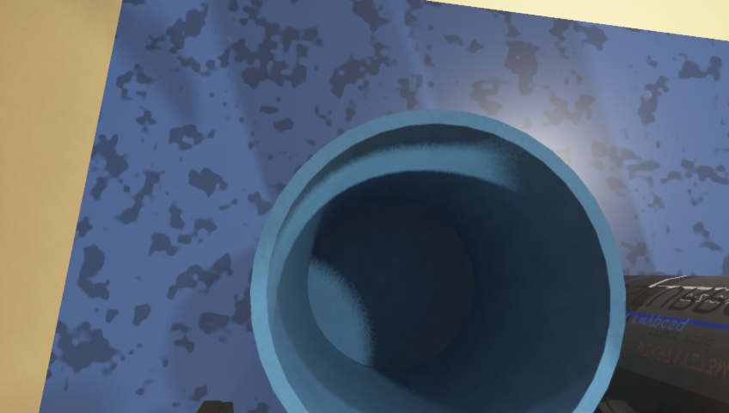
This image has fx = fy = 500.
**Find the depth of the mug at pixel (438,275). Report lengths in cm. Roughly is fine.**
20

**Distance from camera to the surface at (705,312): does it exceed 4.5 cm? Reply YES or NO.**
YES

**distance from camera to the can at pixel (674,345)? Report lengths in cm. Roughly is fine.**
11

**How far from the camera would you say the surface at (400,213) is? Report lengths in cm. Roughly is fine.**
20

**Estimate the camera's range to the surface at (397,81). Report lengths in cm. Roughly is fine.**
21

